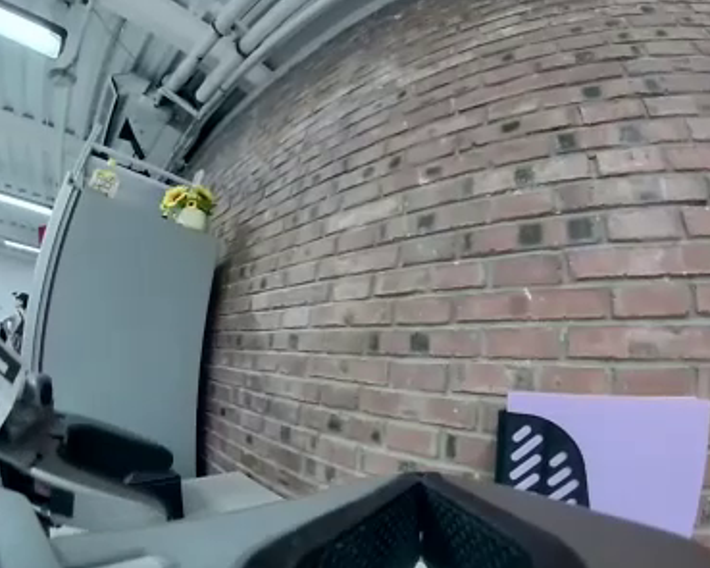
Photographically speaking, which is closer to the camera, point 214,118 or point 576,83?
point 576,83

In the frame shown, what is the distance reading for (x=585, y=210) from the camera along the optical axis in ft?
1.194

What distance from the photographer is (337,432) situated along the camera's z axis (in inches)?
22.42

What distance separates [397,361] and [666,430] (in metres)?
0.428

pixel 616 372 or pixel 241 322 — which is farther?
pixel 241 322

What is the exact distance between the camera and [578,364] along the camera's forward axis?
31.6 cm

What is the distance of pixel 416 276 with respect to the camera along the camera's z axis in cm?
54.2

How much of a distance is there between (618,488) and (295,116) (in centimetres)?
141.2

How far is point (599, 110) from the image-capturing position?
1.249 feet

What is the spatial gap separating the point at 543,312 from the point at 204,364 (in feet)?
3.823

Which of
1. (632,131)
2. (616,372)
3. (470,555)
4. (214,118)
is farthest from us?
(214,118)

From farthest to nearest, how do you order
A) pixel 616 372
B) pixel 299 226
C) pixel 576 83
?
pixel 299 226
pixel 576 83
pixel 616 372

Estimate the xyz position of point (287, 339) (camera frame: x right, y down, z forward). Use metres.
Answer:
(-0.178, 0.142, 0.756)

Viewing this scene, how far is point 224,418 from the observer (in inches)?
35.64

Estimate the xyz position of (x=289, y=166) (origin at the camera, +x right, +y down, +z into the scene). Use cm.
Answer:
(-23.4, -40.9, 101.5)

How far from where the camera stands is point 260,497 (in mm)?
623

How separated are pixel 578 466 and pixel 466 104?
0.711 meters

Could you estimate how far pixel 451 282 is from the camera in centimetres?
49.0

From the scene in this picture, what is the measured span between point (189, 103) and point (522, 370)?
7.768ft

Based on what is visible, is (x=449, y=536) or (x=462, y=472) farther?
(x=462, y=472)

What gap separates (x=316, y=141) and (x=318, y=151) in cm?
5.8

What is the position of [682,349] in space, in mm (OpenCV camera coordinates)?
(421, 71, 224)

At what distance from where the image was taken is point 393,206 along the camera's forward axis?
63.3 cm
